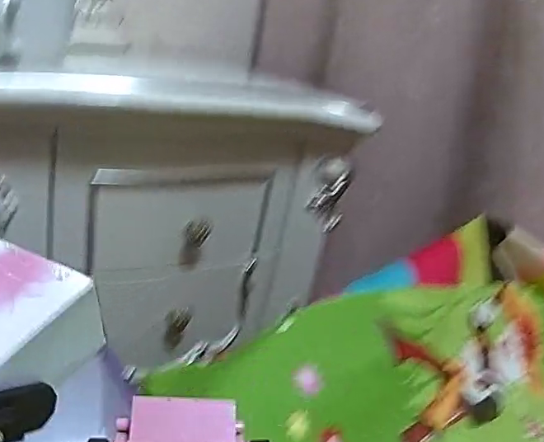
- sensor-to-spot at pixel (386, 66) distance: 731 mm.
- sensor-to-spot at pixel (86, 250) distance: 477 mm.
- sensor-to-spot at pixel (400, 68) distance: 725 mm.
- sensor-to-spot at pixel (376, 206) distance: 784 mm.
- sensor-to-spot at pixel (516, 129) distance: 617 mm.
- sensor-to-spot at pixel (175, 237) distance: 525 mm.
- range the spot at pixel (516, 129) to the spot at pixel (386, 66): 215 mm.
- lens-to-spot at pixel (17, 30) distance: 433 mm.
